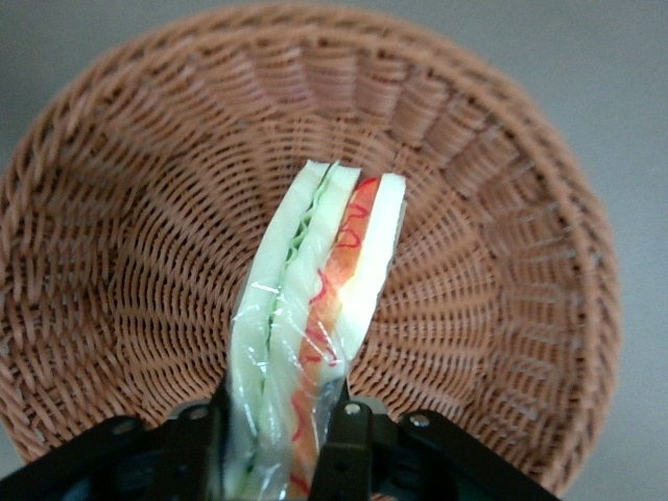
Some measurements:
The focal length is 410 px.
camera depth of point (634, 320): 22.8 centimeters
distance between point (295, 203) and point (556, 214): 11.1 centimeters
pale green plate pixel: pale green plate not visible
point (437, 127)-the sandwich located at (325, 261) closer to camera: the sandwich located at (325, 261)
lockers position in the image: can't see any lockers
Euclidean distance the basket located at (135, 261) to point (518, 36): 23.4 centimeters
